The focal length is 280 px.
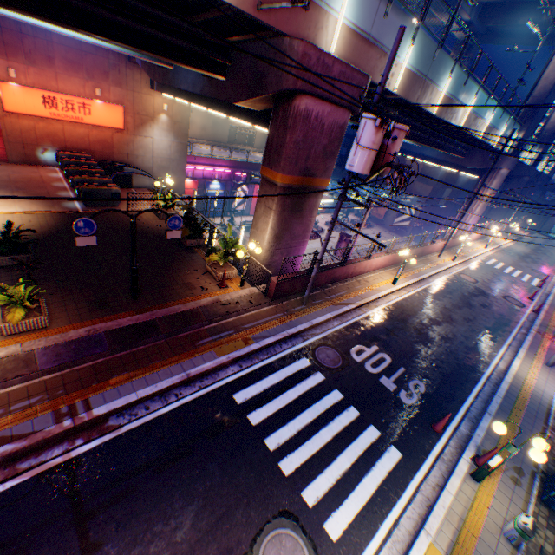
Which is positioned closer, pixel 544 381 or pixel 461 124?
pixel 544 381

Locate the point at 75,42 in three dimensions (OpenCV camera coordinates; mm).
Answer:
(-12690, -14755, 17391)

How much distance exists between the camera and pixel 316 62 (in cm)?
933

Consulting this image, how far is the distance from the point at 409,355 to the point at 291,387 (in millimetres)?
5945

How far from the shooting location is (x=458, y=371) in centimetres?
1172

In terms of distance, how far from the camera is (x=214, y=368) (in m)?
8.78

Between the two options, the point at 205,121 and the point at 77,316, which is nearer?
the point at 77,316

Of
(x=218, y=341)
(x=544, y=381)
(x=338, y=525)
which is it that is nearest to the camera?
(x=338, y=525)

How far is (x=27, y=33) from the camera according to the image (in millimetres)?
16047

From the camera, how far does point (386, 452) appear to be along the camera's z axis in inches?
310

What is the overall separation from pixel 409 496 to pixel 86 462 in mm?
7719

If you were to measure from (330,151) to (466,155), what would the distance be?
29.3m

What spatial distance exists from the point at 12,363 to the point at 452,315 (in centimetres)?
1897

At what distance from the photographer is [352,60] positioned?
1120cm

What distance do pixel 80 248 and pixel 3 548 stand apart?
10.2 metres

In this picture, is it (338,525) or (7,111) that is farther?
(7,111)

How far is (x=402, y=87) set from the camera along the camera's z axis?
45.9 ft

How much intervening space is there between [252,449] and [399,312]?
10.7 meters

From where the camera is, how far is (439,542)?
20.2ft

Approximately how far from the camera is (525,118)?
28047mm

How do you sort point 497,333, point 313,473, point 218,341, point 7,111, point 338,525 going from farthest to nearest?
1. point 7,111
2. point 497,333
3. point 218,341
4. point 313,473
5. point 338,525

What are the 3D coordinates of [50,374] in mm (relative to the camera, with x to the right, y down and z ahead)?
(-5953, 2538, 7285)

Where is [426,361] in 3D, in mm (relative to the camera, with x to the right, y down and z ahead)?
(6322, 3557, 11797)
